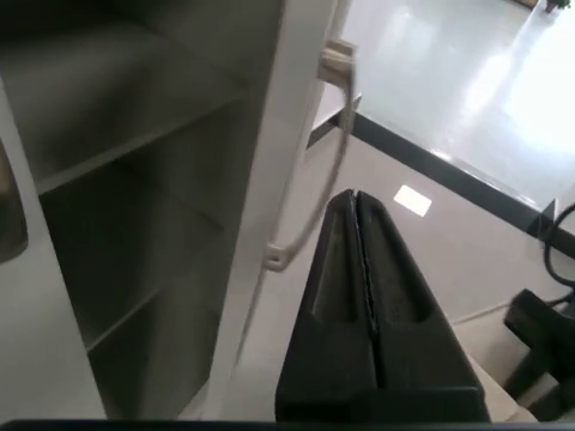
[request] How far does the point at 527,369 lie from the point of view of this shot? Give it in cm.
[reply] 25.8 cm
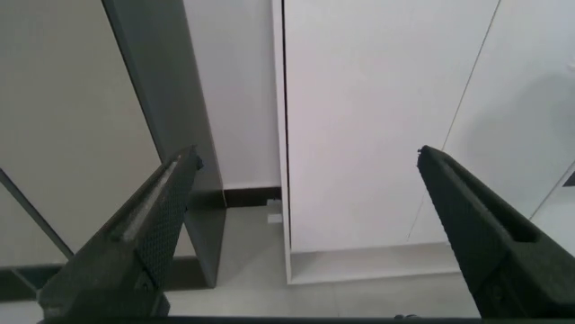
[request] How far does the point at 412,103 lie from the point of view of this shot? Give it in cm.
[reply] 41.3 cm
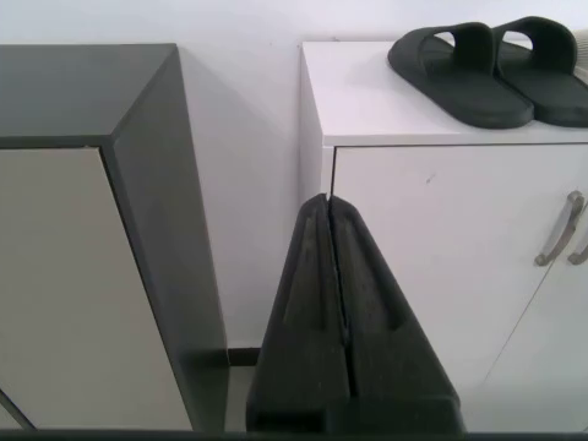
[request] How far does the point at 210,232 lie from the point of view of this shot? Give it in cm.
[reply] 76.0 cm
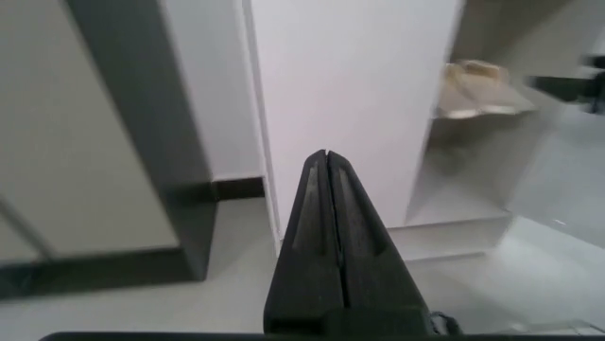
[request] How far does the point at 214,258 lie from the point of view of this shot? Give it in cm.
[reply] 70.7 cm
